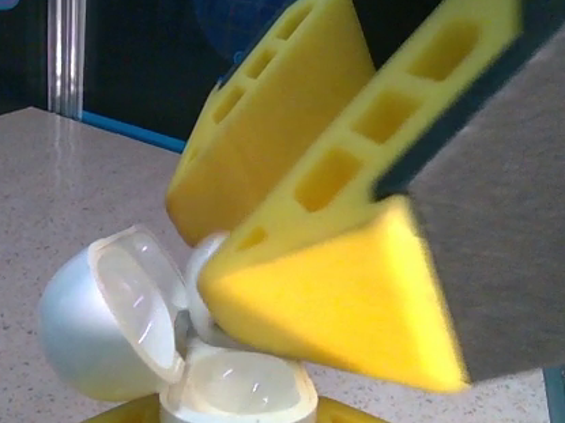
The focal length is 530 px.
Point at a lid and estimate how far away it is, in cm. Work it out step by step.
Position in the image: (110, 305)
Edges: (87, 248), (145, 394)
Span in the image = sqrt((145 - 87)^2 + (394 - 248)^2) = 157 px
True span: about 2.0 cm
Depth = focal length * true span / span in the image = 530 * 2.0 / 157 = 6.8 cm
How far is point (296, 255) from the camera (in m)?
0.06
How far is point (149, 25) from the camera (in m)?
0.74
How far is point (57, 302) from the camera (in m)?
0.06
